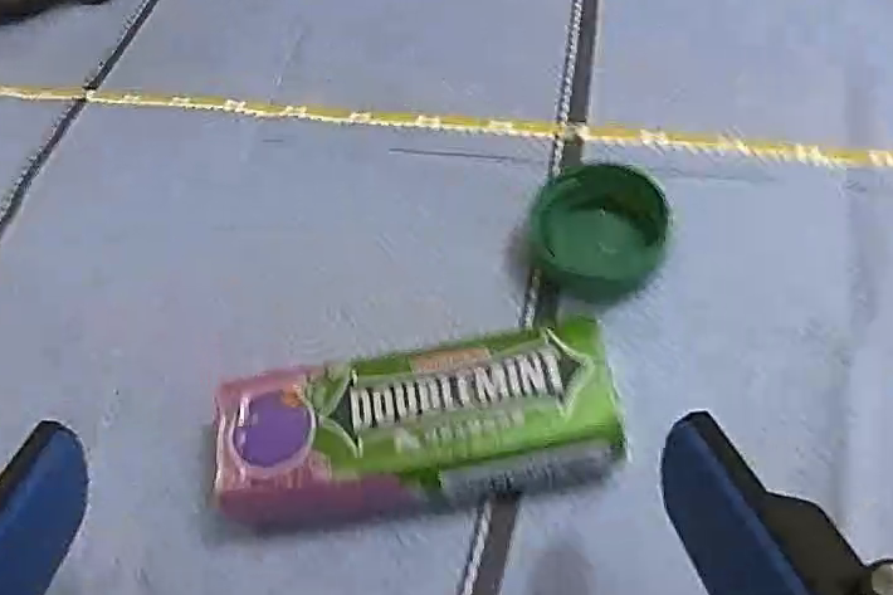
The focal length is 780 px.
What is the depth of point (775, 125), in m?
0.198
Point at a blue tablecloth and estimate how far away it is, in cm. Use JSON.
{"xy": [805, 359], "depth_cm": 15.7}
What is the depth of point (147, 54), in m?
0.276
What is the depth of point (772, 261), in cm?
17.4
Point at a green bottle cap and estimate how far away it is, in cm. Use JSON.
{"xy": [600, 235], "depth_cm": 18.3}
